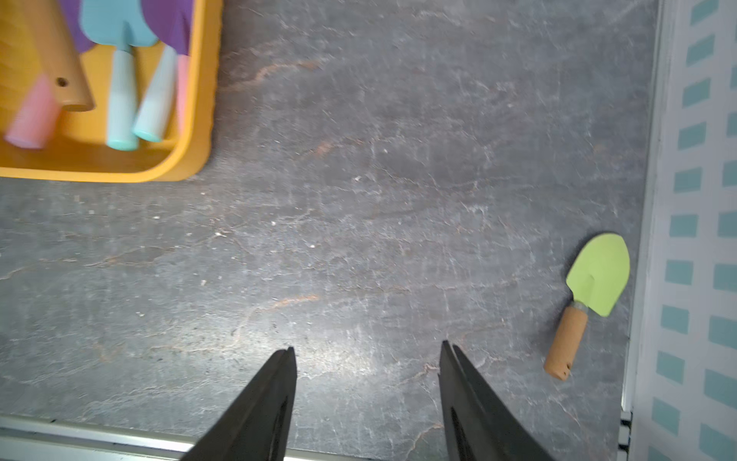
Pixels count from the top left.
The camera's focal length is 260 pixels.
Depth reading at the storage box @ (199,132), in cm? Answer in JSON.
=> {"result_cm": 25.6}
How far is the storage box @ (199,132) away from the point at (201,63), in cm? Answer in JSON.
=> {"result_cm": 6.0}
Work out how far the point at (543,287) is from the point at (373,299). (in cm) Answer in JSON.
=> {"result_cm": 22.0}
